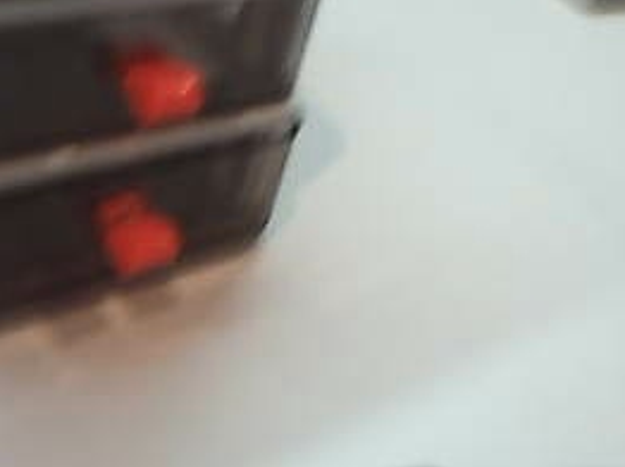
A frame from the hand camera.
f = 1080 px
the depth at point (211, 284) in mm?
Point (211, 284) appears at a camera distance of 364mm.
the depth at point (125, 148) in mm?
Point (125, 148) appears at a camera distance of 317mm.
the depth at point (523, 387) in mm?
Point (523, 387) appears at a camera distance of 358mm.
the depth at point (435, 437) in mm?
Point (435, 437) appears at a camera distance of 333mm.
